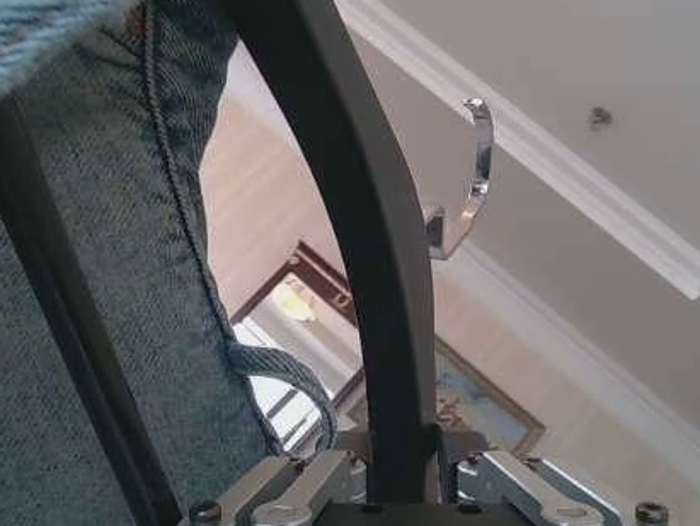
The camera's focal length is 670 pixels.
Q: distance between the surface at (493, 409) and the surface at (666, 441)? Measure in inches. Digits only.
34.5
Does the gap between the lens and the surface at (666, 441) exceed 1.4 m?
yes
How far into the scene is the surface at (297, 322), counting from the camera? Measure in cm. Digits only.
325.5
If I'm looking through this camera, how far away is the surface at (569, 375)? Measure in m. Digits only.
3.255
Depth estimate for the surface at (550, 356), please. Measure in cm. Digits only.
328.0
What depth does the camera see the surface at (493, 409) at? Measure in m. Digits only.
3.183
